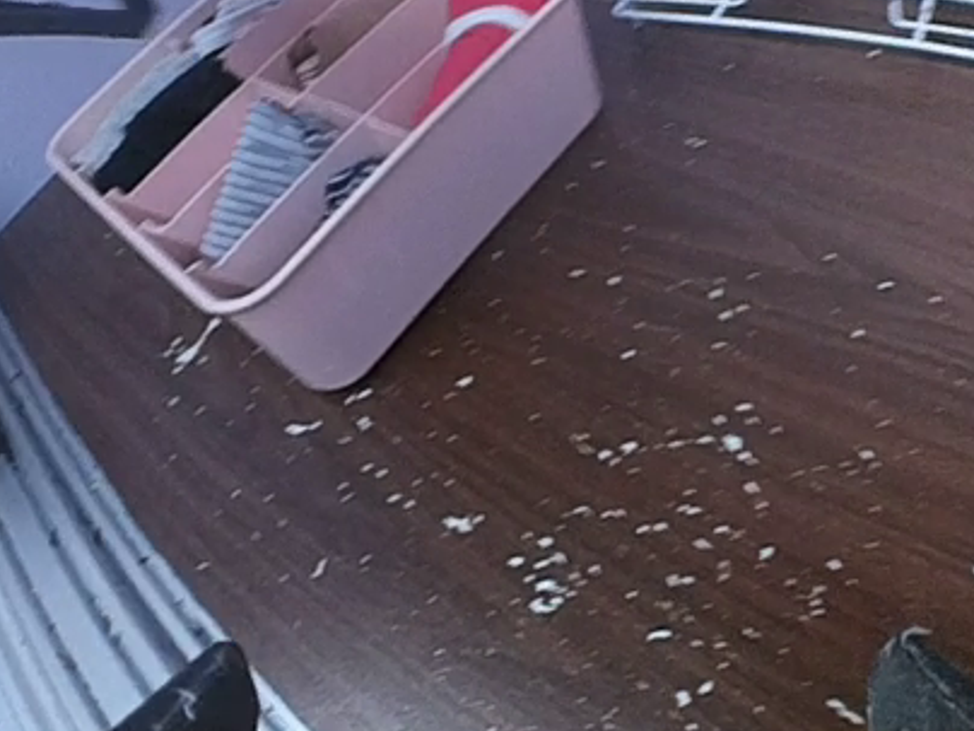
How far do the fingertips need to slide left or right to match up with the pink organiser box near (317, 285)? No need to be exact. Left 10 centimetres.
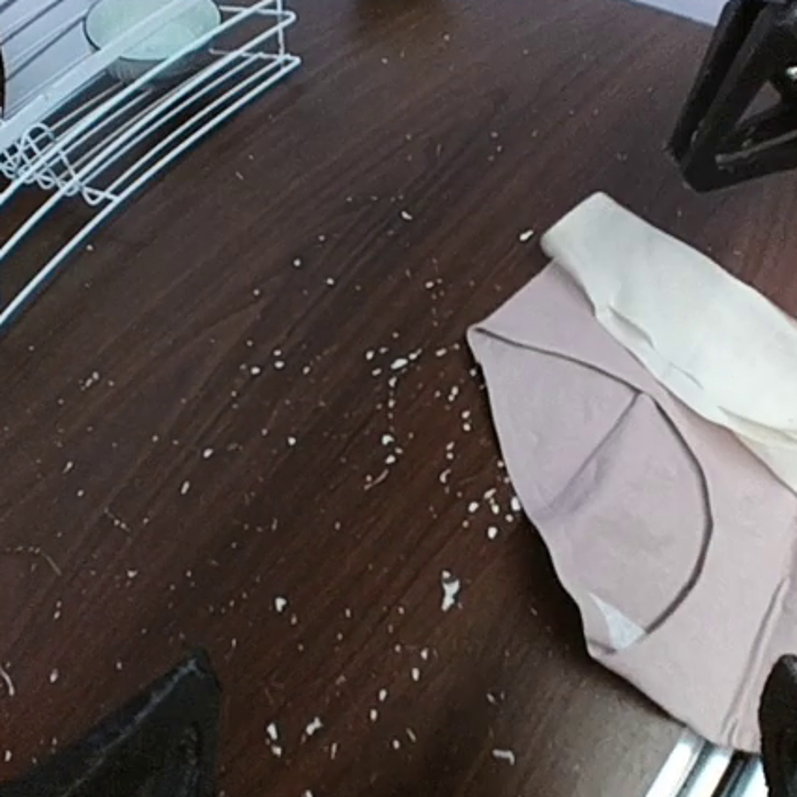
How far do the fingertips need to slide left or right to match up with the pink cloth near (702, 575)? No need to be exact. Right 8 centimetres.
